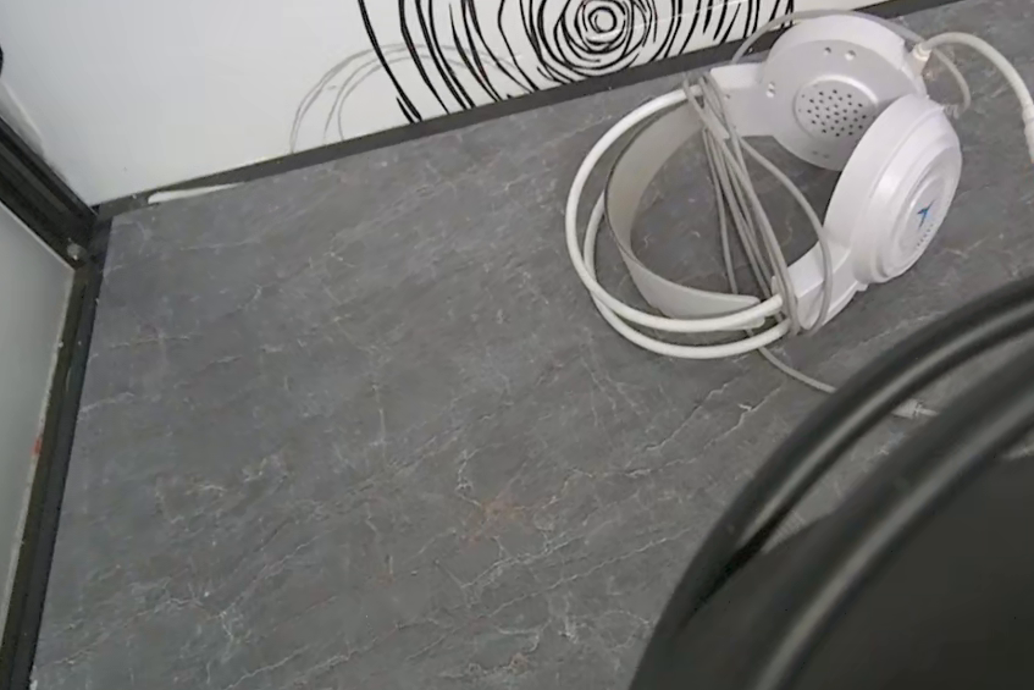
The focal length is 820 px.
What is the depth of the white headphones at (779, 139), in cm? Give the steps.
Real span ≈ 16.1 cm
Edge pixels: (736, 58), (860, 290)
Span in pixels = √((860 − 736)² + (290 − 58)²) = 263 px
Distance from the camera = focal length × real span ÷ span in pixels = 820 × 16.1 ÷ 263 = 50.2 cm
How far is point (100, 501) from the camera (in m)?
0.489
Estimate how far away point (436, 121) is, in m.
0.628
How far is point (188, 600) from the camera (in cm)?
45.1
